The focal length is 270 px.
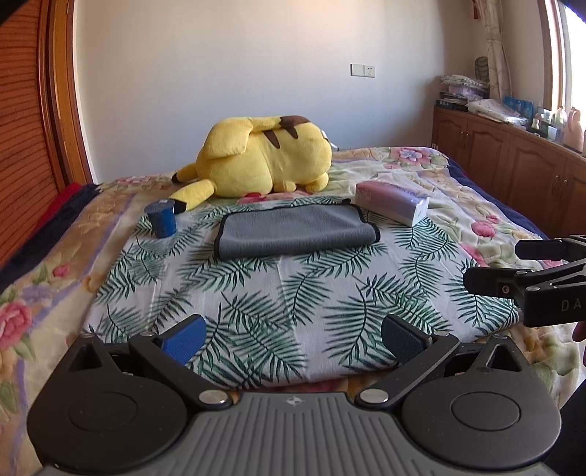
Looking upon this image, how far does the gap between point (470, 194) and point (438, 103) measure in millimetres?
1251

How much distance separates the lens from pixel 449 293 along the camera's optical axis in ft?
1.185

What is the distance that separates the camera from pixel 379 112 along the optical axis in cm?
158.4

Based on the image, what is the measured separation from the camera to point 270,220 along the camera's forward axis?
21.27 inches

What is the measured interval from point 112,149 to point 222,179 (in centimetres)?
138.0

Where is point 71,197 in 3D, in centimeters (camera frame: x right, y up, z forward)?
(-71.7, 18.0, 63.9)

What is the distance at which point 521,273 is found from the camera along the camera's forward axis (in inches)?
4.18

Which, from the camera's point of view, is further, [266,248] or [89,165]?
[89,165]

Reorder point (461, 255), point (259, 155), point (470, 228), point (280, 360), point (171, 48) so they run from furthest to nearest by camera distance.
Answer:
point (171, 48)
point (259, 155)
point (470, 228)
point (461, 255)
point (280, 360)

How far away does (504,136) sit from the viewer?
1026 millimetres

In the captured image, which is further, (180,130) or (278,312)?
(180,130)

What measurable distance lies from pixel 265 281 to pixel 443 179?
0.782 m

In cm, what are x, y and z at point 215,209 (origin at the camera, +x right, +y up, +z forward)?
(-18.7, 10.4, 61.2)

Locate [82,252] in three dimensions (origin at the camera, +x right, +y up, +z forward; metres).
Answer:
(-0.473, 0.003, 0.470)

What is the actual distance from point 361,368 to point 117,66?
1937 mm

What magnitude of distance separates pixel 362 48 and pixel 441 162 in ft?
3.331

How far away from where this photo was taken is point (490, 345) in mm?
74

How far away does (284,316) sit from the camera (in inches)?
13.40

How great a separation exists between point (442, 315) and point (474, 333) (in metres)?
0.054

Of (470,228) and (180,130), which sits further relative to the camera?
(180,130)

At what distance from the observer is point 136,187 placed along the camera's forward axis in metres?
0.785

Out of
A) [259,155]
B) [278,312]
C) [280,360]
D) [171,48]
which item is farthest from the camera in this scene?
[171,48]

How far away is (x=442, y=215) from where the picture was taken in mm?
613
